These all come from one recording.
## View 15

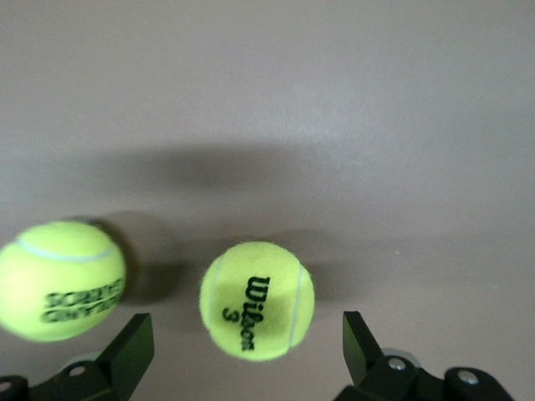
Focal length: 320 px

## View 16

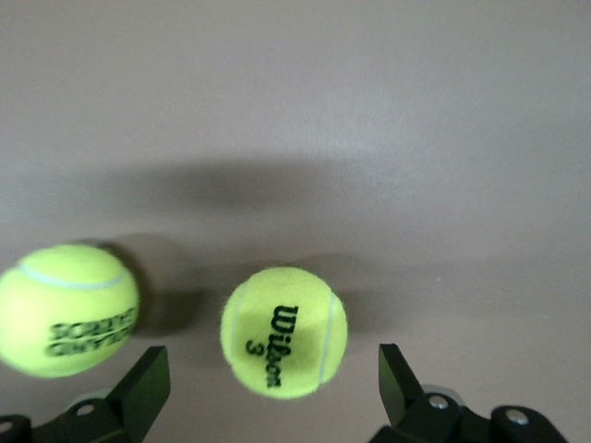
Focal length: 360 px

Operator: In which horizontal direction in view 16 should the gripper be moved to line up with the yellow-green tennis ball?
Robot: Left
